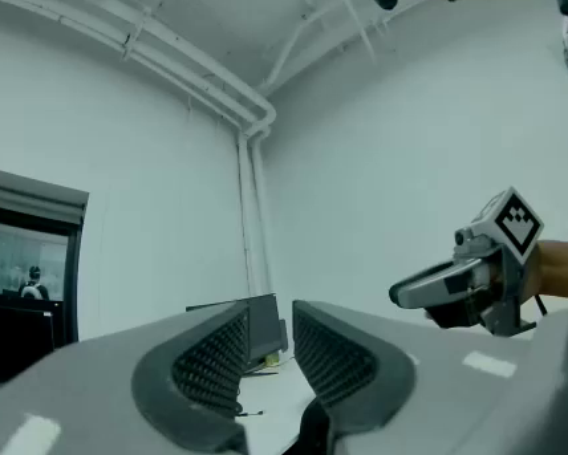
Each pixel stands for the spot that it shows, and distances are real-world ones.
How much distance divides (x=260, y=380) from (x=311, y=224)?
1.076m

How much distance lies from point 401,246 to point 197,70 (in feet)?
6.745

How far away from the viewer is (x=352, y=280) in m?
1.310

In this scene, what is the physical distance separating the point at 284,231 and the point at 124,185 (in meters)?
1.169

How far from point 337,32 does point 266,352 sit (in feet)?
8.296

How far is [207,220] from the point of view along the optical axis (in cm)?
128.4

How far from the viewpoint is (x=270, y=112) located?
156.1 centimetres

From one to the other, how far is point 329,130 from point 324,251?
998mm

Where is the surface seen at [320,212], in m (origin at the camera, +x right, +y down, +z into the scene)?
(0.277, -0.109, 1.498)

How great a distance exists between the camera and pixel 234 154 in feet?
5.505

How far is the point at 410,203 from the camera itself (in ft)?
3.873

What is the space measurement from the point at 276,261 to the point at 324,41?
2.020 meters

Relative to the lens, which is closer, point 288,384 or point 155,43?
point 288,384

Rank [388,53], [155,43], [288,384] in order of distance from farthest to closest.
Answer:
[388,53] → [155,43] → [288,384]

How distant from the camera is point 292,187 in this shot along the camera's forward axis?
1.657 meters

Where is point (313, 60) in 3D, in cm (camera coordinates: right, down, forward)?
(30.6, -161.7, 155.7)

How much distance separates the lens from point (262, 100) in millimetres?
1463

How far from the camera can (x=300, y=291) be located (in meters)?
1.483

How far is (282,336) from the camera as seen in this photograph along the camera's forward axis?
122.3cm

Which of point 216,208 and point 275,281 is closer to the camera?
point 216,208

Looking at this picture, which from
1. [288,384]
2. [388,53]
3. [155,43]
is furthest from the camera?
[388,53]

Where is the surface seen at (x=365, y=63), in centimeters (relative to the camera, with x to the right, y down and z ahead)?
(77.8, -151.2, 143.8)
